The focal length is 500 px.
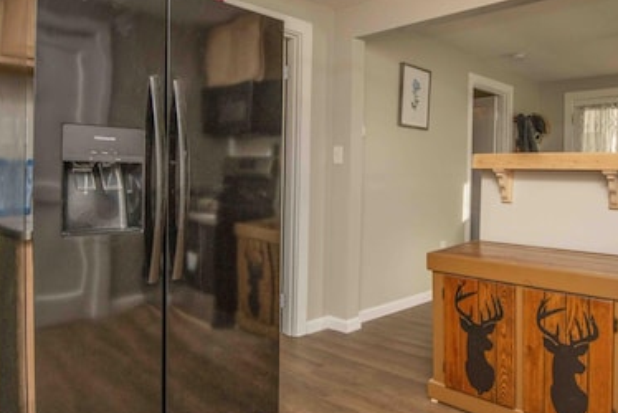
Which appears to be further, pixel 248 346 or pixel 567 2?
pixel 567 2

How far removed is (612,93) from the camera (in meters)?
5.63

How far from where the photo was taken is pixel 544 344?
2092 mm

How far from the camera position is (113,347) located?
182 cm

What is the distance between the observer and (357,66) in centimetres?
355

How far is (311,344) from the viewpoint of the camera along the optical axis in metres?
3.43

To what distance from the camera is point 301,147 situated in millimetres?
3518

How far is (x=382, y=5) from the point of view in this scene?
3.28 metres

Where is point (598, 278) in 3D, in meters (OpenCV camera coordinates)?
(1.16, 0.29, 1.91)

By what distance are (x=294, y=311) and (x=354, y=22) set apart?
2.09 m

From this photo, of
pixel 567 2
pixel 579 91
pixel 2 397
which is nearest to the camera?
pixel 2 397

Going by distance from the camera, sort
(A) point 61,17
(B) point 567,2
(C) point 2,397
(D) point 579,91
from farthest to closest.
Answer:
(D) point 579,91 → (B) point 567,2 → (C) point 2,397 → (A) point 61,17

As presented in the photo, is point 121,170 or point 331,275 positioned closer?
point 121,170

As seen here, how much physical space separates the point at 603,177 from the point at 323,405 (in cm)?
178

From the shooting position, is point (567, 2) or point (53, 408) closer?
point (53, 408)

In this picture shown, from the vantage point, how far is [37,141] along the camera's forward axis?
1630 mm

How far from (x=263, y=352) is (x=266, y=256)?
42 centimetres

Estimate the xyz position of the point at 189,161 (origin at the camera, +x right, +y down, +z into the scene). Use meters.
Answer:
(-0.44, -0.17, 1.92)

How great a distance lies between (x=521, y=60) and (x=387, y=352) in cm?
349

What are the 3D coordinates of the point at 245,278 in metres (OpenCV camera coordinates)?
(-0.25, 0.29, 2.13)

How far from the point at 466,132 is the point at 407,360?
2588mm

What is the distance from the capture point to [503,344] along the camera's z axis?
2232 millimetres

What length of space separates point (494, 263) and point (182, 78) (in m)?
1.54
